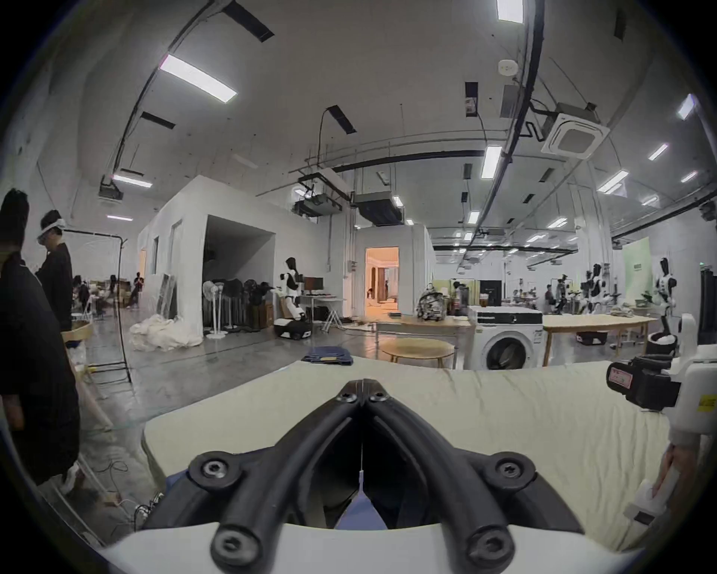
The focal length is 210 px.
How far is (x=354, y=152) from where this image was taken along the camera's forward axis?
5.757 meters

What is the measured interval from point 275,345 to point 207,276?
459.7cm

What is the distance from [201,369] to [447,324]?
2739mm

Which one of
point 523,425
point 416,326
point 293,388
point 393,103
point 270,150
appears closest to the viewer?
point 523,425

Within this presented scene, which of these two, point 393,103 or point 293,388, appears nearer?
point 293,388

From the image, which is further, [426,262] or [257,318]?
[426,262]

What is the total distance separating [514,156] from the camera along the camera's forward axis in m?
4.728

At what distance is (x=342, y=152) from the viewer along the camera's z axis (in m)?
5.800

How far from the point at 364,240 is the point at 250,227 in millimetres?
3886

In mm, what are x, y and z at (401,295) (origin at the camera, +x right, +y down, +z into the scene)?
(1356, 237, 6644)

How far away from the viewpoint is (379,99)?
362.7 centimetres

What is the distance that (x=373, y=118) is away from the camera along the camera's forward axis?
4327mm

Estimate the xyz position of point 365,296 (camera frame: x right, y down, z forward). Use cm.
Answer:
(21.1, 31.6, 715.6)

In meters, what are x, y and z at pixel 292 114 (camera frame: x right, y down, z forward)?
(-1.660, -4.355, 4.049)

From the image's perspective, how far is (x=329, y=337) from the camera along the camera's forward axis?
14.026ft

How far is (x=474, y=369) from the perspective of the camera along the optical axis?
146.8 cm

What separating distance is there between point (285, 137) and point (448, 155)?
177.73 inches

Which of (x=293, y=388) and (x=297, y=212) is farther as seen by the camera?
(x=297, y=212)

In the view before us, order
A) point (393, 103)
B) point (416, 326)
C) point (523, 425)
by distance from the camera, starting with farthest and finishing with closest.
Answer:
point (393, 103) > point (416, 326) > point (523, 425)

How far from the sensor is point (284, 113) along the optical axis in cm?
392.5

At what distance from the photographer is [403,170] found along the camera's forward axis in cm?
688.9

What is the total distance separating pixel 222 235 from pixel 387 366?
562.9 cm

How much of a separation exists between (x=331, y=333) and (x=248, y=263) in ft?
10.136
